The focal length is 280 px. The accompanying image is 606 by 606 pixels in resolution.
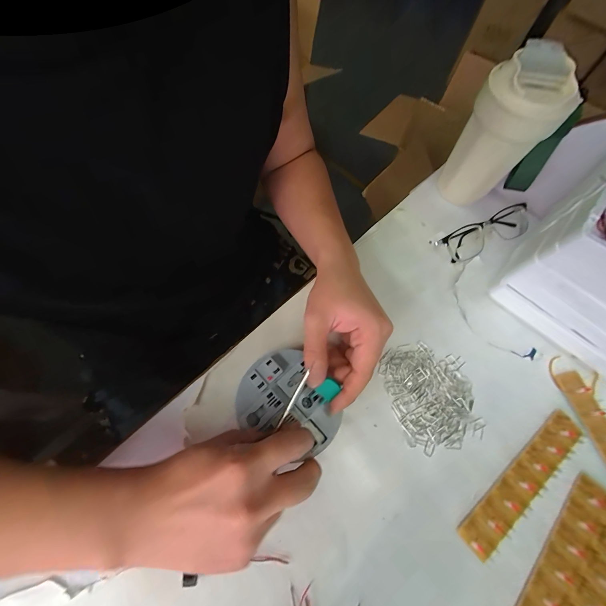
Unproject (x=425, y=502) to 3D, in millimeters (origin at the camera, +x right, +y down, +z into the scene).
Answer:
(113, 183, 254)

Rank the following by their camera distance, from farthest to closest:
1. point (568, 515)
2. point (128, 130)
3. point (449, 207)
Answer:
point (449, 207), point (128, 130), point (568, 515)

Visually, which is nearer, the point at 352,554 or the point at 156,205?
the point at 352,554

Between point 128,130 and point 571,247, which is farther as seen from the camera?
point 128,130

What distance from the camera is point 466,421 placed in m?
0.282

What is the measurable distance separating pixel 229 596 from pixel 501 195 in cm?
55.5

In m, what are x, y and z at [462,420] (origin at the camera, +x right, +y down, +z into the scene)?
(0.163, 0.119, 0.283)

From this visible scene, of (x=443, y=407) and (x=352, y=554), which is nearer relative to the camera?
(x=352, y=554)

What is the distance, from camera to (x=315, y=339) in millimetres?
249

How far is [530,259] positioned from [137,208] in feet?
1.531

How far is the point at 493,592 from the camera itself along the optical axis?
0.746ft

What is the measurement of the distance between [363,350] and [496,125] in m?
0.286

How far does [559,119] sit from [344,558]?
450 millimetres

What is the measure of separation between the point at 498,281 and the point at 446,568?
11.11 inches

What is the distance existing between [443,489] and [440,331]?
155 mm

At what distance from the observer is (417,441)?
27.4 cm

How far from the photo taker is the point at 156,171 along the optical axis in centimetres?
35.8

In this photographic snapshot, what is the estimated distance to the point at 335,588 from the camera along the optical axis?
22.5 cm

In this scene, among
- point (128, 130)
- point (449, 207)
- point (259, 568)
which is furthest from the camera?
point (449, 207)

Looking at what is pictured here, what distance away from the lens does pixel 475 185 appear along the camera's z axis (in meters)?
0.366

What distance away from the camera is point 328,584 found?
8.88 inches

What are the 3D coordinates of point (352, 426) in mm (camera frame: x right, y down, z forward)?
(50, 124, 279)

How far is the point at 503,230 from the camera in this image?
1.254 feet
